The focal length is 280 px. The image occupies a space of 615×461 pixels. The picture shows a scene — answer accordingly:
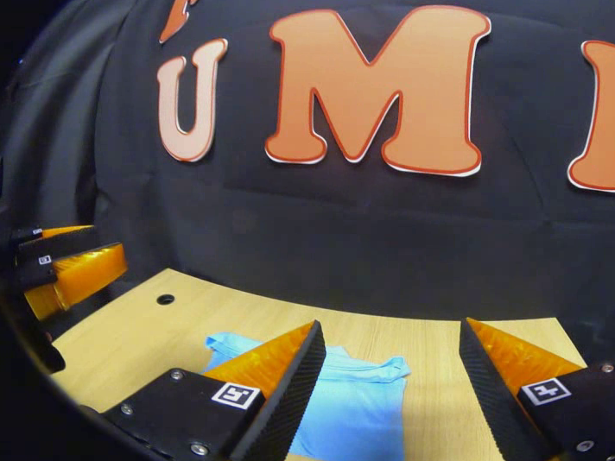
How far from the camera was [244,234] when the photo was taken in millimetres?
563

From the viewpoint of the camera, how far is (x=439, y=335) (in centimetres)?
46.5

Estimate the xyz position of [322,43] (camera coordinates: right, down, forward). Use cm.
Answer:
(0.0, -31.7, 33.7)

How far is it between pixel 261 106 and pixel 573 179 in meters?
0.520

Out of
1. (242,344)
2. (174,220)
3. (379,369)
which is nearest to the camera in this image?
(379,369)

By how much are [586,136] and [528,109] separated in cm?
11.2

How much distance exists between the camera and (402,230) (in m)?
0.422

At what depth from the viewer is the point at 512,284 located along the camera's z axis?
398 mm

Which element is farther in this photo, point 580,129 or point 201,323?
point 201,323

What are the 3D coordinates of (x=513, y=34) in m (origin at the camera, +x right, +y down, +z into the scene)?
(0.265, -0.318, 0.216)

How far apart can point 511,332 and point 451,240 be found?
0.284 metres

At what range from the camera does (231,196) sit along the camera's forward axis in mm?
528

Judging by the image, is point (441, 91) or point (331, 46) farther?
point (331, 46)

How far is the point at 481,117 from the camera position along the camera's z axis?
29.1cm

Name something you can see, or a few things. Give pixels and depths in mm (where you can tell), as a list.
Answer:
- wooden table [437, 423]
- shirt [353, 415]: 313 mm

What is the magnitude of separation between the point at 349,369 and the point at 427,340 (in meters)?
0.166

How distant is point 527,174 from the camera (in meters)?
0.297

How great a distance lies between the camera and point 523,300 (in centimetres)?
40.8
